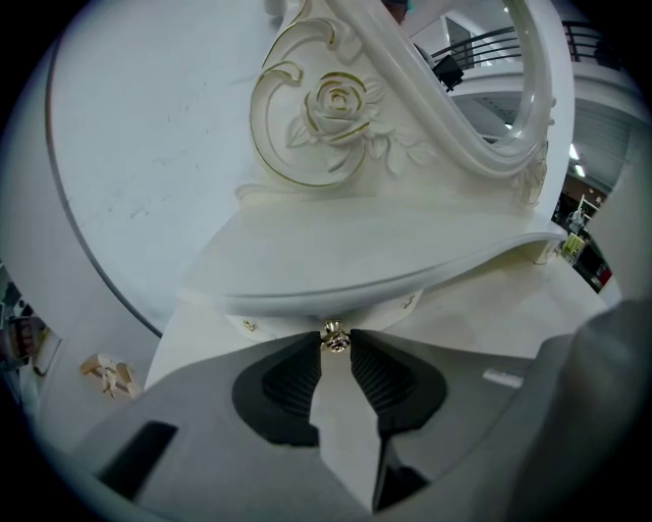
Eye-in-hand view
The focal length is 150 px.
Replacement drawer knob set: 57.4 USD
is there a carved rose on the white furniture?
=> Yes, there's a carved rose with gold trim on it.
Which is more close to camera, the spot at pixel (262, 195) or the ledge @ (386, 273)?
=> The ledge @ (386, 273).
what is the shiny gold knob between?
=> The gold knob is between the two black gripper fingers.
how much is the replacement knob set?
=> 57.4 USD
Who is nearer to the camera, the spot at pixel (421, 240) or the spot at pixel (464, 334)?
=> The spot at pixel (421, 240).
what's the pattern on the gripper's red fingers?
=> The gripper fingers are black, not red, and they have ridges.
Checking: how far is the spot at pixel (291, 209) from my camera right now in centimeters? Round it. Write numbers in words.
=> Fifteen centimetres.
